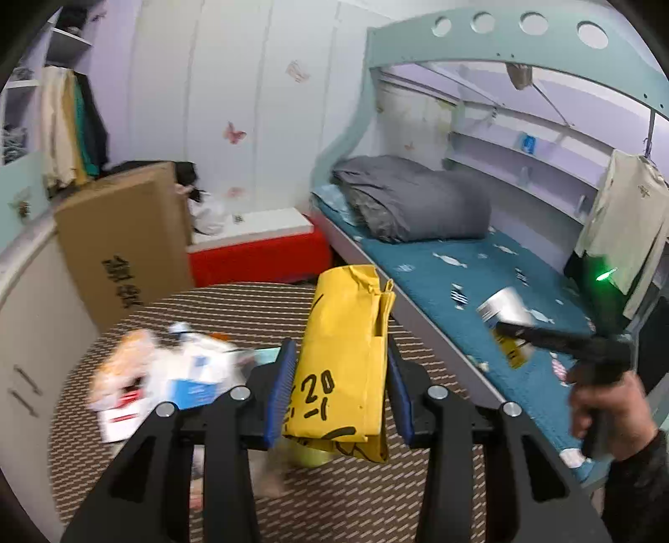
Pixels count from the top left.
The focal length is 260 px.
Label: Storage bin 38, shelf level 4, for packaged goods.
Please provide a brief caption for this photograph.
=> Grippers handling items in a bedroom
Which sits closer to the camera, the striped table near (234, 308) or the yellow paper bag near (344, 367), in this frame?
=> the yellow paper bag
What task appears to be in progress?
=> Picking up items with grippers
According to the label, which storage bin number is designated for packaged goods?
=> The label designates storage bin 38.
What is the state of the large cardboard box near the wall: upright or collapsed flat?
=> The large cardboard box is upright.
